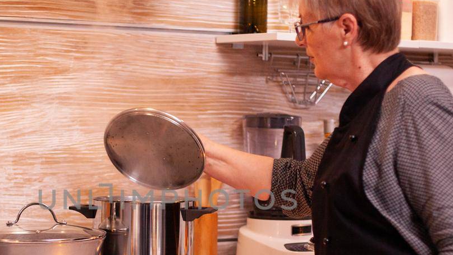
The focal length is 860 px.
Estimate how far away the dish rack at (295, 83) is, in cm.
259.6
